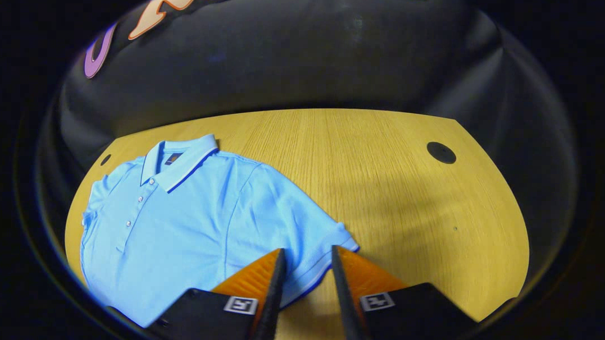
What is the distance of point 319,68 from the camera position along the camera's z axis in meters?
0.28

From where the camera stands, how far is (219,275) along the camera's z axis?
0.12 meters

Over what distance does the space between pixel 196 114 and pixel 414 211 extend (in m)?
0.45

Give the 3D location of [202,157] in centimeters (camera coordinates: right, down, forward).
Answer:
(-15.2, -2.3, 24.4)

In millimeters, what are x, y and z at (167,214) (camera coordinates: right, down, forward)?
(-171, 61, 173)

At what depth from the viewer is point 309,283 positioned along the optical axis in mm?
117

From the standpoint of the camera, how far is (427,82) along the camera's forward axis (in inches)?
11.32

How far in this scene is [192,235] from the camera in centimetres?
15.1

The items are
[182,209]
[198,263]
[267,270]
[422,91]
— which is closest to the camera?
[267,270]

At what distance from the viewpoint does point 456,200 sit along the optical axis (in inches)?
6.33

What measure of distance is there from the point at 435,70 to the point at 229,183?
47.4 centimetres

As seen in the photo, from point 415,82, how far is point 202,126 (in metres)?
0.47

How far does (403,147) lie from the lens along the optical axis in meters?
0.24

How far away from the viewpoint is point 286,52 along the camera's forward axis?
10.08 inches

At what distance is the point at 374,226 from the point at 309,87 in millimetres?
297

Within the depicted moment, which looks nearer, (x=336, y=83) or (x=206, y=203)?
(x=206, y=203)

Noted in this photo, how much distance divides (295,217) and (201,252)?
10.4 cm

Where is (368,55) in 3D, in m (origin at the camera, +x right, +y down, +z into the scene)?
(0.121, -0.245, 0.255)

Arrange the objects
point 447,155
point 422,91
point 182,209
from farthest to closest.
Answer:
1. point 422,91
2. point 447,155
3. point 182,209

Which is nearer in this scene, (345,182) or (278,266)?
(278,266)

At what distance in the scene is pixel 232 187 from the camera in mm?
204

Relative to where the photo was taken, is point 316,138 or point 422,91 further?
point 422,91

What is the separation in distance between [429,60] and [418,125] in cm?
18.5
